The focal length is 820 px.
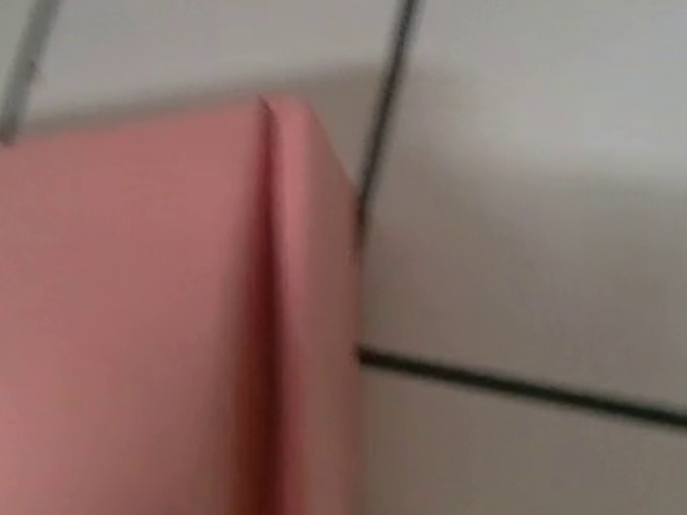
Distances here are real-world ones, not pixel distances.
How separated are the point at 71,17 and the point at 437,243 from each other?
11.8 centimetres

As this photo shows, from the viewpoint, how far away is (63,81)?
210mm

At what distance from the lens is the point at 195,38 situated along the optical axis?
0.204 metres

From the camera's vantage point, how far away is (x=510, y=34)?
0.182 metres

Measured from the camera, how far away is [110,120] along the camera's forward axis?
0.666 ft

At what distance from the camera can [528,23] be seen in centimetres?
18.2

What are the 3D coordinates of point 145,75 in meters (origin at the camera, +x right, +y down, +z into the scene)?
(-0.049, -0.045, 0.204)

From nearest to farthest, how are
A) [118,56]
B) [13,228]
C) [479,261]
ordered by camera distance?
[13,228] < [479,261] < [118,56]

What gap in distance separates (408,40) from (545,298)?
0.068 meters

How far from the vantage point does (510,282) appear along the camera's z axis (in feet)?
0.546

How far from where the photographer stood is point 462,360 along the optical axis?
0.164m

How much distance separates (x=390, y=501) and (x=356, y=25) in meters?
0.107

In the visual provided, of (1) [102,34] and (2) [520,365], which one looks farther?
(1) [102,34]

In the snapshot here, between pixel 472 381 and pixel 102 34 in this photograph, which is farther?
pixel 102 34

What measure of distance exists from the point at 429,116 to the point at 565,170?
0.105 feet

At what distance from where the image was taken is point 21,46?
21.7 cm

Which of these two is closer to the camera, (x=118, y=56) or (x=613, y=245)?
(x=613, y=245)

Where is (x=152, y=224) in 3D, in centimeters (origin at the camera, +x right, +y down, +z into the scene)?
(-3.3, -0.6, 13.9)

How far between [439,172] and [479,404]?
50 millimetres

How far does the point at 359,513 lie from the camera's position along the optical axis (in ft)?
0.526

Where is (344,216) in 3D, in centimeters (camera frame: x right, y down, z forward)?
(0.0, -0.9, 17.1)

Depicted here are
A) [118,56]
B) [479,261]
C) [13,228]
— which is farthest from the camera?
[118,56]

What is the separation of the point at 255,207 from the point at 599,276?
2.79 inches
